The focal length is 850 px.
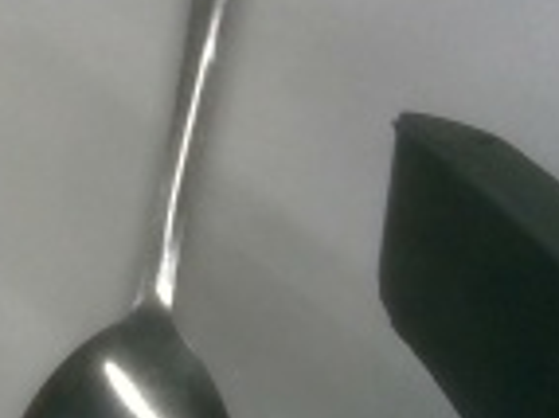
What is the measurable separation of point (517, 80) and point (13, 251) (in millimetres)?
95

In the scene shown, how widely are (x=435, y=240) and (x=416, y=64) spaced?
0.08m

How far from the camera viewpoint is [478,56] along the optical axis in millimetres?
163

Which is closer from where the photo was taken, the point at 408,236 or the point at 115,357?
the point at 408,236

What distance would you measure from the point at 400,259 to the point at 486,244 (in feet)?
0.05

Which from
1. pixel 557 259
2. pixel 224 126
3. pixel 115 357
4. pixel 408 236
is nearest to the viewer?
pixel 557 259

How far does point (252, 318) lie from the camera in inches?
5.71

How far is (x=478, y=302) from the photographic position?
86mm

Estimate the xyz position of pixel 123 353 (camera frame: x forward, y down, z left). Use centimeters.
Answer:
(13.4, 2.3, 2.5)

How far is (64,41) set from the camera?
15.7cm

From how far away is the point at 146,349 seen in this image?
13.6 cm

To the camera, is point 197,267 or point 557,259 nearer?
point 557,259

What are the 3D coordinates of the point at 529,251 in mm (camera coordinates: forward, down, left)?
(78, 3, -20)

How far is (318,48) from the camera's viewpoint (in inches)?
6.31

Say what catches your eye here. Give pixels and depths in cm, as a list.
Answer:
- spoon (185,154): 15.2 cm

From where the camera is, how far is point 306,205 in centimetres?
15.2

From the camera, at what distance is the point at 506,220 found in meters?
0.08

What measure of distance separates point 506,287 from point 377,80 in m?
0.08
